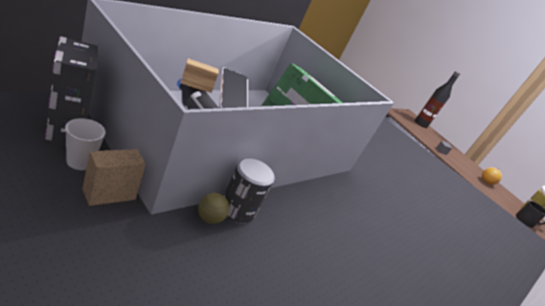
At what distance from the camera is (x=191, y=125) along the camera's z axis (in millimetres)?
641

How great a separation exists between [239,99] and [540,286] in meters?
0.805

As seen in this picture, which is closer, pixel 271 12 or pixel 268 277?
pixel 268 277

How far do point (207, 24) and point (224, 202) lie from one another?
50.4 cm

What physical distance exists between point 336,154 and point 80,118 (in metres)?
0.582

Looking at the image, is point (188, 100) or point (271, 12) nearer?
point (188, 100)

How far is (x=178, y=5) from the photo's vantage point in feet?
4.330

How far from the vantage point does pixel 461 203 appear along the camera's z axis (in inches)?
49.23

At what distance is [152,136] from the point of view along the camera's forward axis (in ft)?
2.264

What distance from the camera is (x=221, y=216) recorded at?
74.2 centimetres

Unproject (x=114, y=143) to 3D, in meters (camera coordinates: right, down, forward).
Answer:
(-0.312, -0.018, 0.803)

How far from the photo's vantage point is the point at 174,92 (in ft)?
3.601

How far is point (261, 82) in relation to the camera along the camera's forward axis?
51.19 inches

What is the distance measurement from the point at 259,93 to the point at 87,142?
682 millimetres

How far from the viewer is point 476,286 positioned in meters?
0.945

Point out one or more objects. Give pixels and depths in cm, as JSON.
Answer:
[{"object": "box", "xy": [70, 87], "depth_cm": 70.6}, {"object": "block", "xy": [199, 76], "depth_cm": 95.4}, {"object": "can", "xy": [247, 189], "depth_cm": 74.7}, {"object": "phone", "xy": [233, 89], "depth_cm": 100.8}]

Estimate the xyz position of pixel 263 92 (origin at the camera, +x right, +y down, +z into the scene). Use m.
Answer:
(-0.030, -0.193, 1.321)
